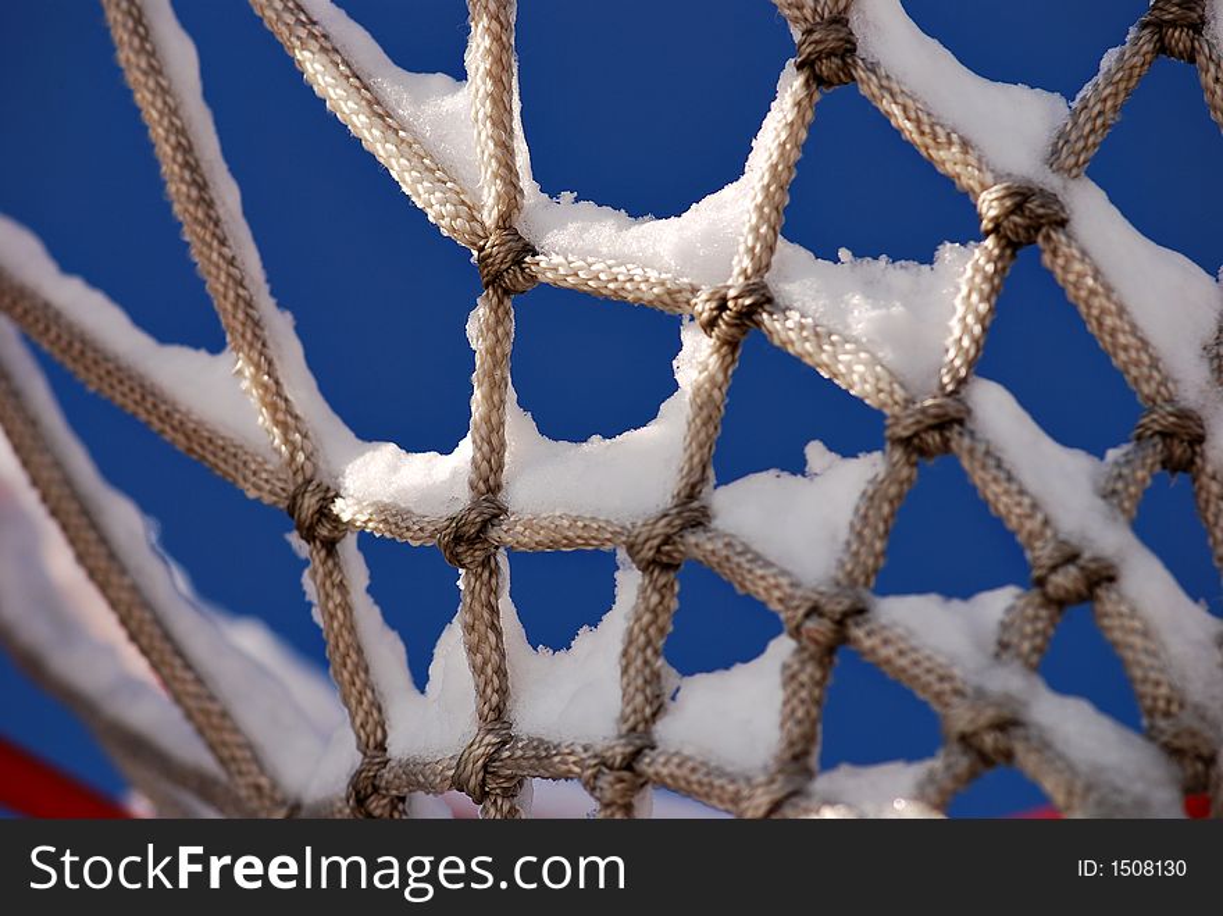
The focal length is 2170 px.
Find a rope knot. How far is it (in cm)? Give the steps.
Position in the image: (1019, 211)
Edges: (977, 209), (1069, 217)
Span in pixels = √((1069 - 977)² + (217 - 209)²) = 92 px
True span ≈ 2.6 cm
Distance = focal length × true span / span in pixels = 2170 × 2.6 / 92 = 61.3 cm
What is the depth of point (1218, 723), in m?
0.579
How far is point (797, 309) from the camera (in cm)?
63.7
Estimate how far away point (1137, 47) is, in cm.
62.4
